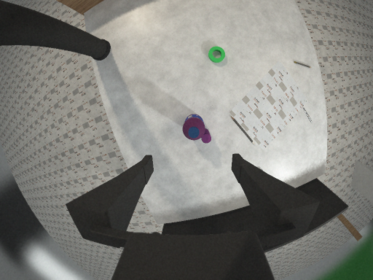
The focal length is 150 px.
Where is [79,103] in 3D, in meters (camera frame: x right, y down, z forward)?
(-1.124, -0.385, 1.311)

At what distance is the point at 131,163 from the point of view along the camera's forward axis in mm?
614

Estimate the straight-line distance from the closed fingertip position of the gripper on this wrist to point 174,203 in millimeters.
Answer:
556

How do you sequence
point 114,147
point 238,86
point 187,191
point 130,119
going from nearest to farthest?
1. point 238,86
2. point 130,119
3. point 187,191
4. point 114,147

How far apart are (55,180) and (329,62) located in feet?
12.61

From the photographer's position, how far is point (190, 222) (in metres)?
0.76

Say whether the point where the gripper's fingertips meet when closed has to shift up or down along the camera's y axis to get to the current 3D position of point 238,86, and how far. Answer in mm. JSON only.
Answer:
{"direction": "up", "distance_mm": 214}

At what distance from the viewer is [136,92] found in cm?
53.3

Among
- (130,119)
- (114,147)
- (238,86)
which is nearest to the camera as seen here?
(238,86)

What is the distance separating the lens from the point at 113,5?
16.73 inches

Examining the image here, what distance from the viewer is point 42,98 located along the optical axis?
131.1cm

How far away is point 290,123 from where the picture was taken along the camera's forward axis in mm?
529

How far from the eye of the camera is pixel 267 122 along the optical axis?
1.757ft

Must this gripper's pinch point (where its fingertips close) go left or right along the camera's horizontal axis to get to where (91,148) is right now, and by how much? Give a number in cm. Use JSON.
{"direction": "left", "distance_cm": 103.1}

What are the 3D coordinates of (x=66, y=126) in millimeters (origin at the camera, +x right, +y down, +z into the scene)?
(-1373, -154, 1392)

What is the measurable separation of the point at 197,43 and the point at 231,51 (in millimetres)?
124

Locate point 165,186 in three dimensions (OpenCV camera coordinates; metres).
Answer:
(-0.089, 0.197, 0.634)

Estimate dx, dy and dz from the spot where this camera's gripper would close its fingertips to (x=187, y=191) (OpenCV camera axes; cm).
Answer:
(-0.2, 19.8, 46.6)

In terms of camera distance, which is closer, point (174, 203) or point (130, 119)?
point (130, 119)

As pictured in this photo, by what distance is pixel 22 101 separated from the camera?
133.2cm

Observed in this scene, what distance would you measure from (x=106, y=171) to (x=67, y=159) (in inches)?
24.45

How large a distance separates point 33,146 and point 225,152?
2632 mm

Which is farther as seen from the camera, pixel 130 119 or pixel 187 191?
pixel 187 191

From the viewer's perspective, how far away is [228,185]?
0.62 metres

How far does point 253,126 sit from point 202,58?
31.2 centimetres

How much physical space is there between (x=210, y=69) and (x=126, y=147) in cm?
44.2
